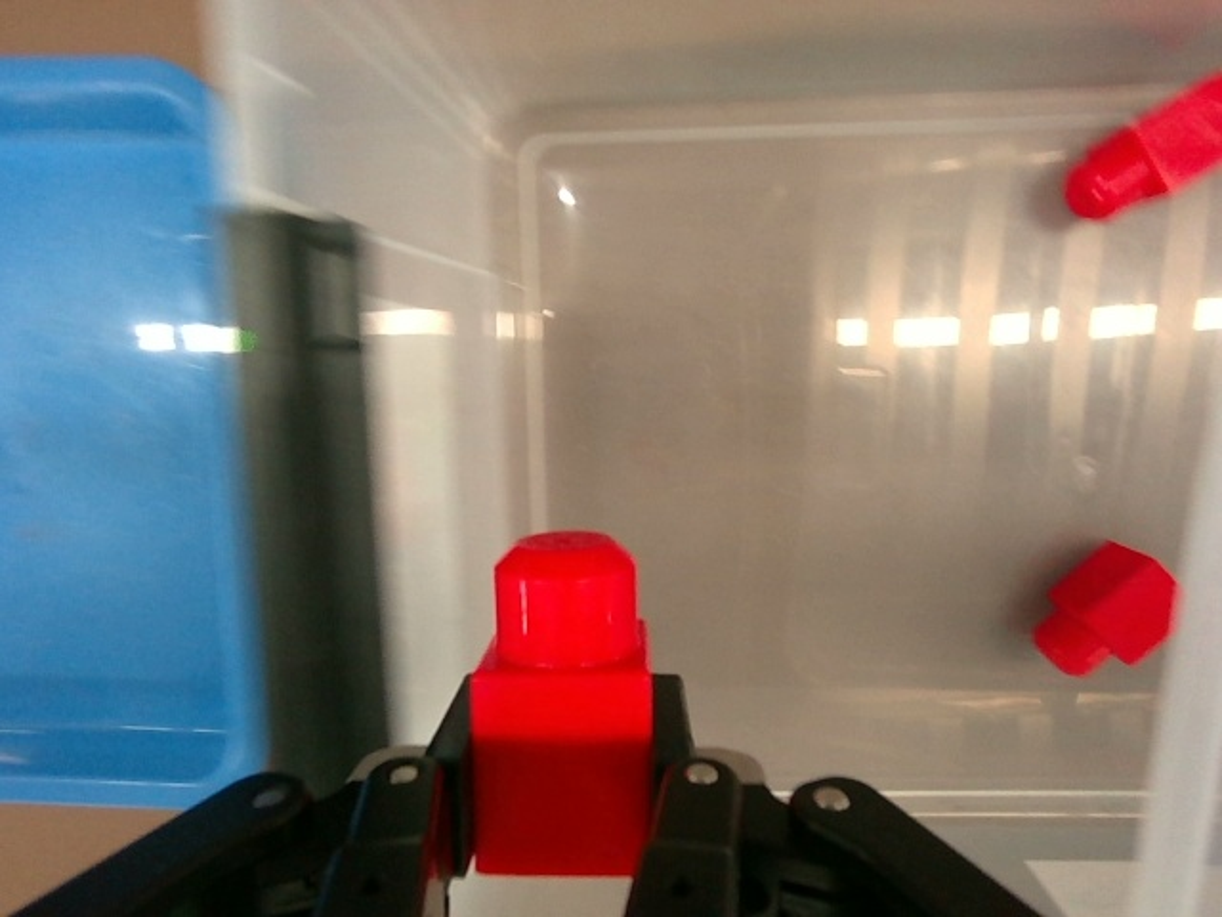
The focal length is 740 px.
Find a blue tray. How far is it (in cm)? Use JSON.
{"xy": [128, 629], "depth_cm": 36.2}
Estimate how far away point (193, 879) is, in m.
0.094
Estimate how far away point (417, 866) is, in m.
0.090
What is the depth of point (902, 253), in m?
0.321
